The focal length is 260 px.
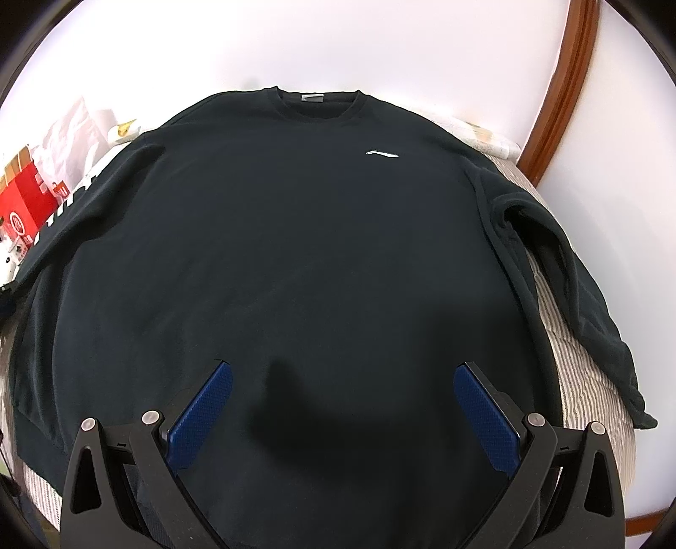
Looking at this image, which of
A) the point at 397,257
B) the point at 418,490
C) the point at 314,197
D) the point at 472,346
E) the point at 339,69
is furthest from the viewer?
the point at 339,69

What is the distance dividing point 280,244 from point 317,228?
0.110 feet

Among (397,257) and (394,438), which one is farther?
(397,257)

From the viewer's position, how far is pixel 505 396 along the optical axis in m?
0.078

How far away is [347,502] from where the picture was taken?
0.327ft

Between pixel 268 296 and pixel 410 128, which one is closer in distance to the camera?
pixel 268 296

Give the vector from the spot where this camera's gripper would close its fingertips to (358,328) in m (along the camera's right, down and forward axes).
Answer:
(0.008, -0.009, 0.028)

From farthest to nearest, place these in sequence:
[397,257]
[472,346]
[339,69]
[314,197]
[339,69] → [314,197] → [397,257] → [472,346]

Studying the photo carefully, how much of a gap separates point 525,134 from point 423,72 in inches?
10.78

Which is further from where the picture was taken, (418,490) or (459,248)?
(459,248)

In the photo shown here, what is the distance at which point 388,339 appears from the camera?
0.154m

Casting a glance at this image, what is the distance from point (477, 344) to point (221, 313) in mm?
167

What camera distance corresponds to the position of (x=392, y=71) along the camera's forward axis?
13.46 inches

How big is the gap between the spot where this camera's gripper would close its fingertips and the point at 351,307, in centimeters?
4.2

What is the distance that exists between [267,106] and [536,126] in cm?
54.8

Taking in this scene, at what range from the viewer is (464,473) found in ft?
0.353

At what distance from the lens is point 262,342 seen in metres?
0.145

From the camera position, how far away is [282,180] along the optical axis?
0.806ft

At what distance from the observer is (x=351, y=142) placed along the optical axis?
1.027ft

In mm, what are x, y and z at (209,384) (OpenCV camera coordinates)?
(-52, 39, 88)

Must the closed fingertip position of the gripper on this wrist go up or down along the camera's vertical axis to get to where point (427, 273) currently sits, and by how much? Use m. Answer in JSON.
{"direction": "up", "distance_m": 0.045}

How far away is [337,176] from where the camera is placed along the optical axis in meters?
0.257

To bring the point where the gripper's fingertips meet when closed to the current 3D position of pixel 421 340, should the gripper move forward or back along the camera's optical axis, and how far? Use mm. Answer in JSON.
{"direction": "forward", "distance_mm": 26}

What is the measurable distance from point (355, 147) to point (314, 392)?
293 mm

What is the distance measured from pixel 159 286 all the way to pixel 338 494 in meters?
0.180

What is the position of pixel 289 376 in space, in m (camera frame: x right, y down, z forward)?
(-0.030, 0.051, 0.136)

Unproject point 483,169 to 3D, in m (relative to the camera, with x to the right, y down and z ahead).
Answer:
(0.167, -0.136, 0.258)
